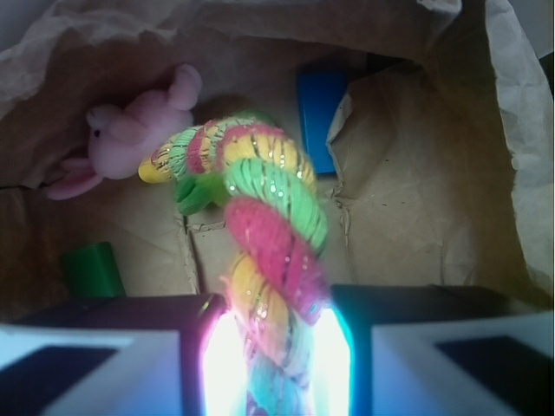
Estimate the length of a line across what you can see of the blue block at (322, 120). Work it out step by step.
Real size ≈ 6.1 cm
Edges: (322, 73), (322, 172)
Size in the image = 172 − 73 = 99 px
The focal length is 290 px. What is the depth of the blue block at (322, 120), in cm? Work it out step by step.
Depth = focal length × real size / size in the image = 290 × 6.1 / 99 = 17.9 cm
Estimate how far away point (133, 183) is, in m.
0.194
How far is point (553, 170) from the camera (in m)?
0.082
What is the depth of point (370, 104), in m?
0.170
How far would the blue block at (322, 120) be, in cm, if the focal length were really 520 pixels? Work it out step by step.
Depth = focal length × real size / size in the image = 520 × 6.1 / 99 = 32.0 cm
